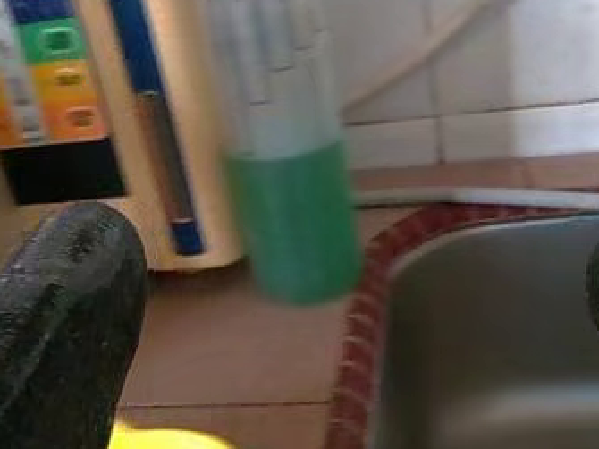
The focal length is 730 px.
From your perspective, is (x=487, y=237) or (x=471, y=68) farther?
(x=471, y=68)

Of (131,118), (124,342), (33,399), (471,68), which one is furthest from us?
(471,68)

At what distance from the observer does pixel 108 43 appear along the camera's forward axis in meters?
0.334

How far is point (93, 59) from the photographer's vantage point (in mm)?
339

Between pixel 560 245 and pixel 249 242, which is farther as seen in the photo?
pixel 560 245

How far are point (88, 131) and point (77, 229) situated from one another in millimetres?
279

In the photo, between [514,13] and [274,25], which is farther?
[514,13]

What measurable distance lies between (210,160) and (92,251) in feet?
0.883

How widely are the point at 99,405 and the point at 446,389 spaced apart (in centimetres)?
39.0

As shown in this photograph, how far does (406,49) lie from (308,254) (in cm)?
20.3

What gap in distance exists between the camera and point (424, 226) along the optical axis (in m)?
0.443

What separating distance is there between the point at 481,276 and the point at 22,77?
0.284 metres

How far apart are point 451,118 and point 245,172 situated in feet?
0.709

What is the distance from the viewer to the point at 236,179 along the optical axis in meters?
0.351

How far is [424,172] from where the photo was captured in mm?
510

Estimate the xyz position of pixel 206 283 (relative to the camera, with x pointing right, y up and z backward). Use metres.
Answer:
(-0.052, -0.033, -0.405)

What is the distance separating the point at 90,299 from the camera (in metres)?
0.080

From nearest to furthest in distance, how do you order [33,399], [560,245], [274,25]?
1. [33,399]
2. [274,25]
3. [560,245]

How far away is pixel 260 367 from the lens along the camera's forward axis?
32.7cm

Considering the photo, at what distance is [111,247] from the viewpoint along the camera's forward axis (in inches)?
3.55

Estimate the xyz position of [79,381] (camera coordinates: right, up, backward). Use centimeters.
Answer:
(-2.3, -1.7, -7.7)

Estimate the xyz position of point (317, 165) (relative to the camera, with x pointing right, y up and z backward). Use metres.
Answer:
(0.009, 0.028, -0.343)

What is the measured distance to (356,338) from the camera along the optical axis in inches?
13.38
